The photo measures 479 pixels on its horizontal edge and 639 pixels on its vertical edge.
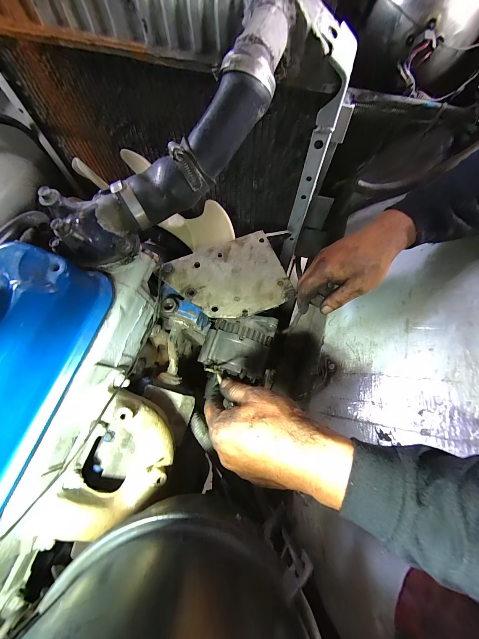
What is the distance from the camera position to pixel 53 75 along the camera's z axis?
39.5 cm

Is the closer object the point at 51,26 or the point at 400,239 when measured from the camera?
the point at 400,239

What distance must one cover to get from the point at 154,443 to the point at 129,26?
52.5 centimetres

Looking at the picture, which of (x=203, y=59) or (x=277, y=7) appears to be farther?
(x=203, y=59)

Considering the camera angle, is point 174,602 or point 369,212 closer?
point 174,602

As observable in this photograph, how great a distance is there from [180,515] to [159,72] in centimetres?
52.2

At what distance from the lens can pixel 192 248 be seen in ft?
1.677

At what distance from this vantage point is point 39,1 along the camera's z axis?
1.030 ft

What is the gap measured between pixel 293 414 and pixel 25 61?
2.155ft

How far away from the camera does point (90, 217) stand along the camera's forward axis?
27.2 centimetres

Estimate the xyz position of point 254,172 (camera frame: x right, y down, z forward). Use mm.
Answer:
(26, -261, 430)

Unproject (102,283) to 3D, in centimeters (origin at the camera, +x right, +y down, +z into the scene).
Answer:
(-16.6, -4.4, 29.5)

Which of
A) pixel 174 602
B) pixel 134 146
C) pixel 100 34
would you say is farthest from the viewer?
pixel 134 146

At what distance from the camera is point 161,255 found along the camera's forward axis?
532 mm

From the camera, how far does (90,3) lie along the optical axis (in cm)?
29.9

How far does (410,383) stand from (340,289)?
14.7 cm

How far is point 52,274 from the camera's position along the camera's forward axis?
9.35 inches

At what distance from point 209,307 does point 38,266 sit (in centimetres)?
21.0

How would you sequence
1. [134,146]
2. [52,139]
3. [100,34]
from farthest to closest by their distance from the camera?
[52,139], [134,146], [100,34]

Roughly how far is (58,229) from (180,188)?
134 millimetres

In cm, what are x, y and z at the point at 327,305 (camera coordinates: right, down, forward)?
(12.5, -2.0, 34.8)

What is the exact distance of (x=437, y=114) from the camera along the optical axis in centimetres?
38.3

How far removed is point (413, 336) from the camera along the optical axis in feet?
1.080
